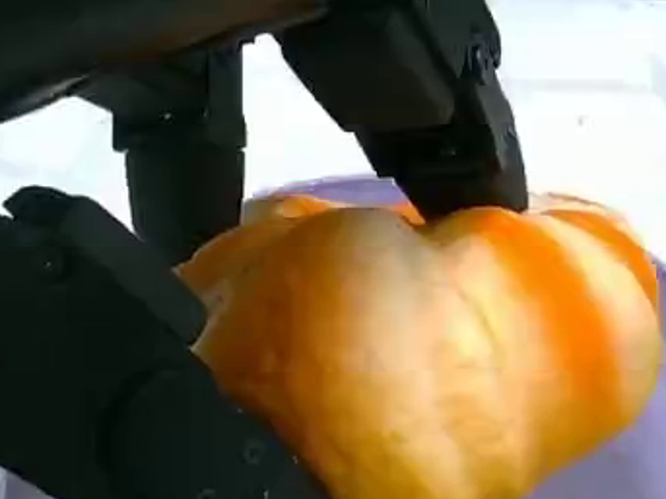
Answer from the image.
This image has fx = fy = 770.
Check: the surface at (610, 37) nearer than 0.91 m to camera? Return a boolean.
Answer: true
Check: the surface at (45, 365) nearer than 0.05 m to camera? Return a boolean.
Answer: false
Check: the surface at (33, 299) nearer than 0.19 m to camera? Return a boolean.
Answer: true
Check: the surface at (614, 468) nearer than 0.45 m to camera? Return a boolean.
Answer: true
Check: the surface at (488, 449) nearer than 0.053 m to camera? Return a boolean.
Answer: false
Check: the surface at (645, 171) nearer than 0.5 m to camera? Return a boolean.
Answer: true
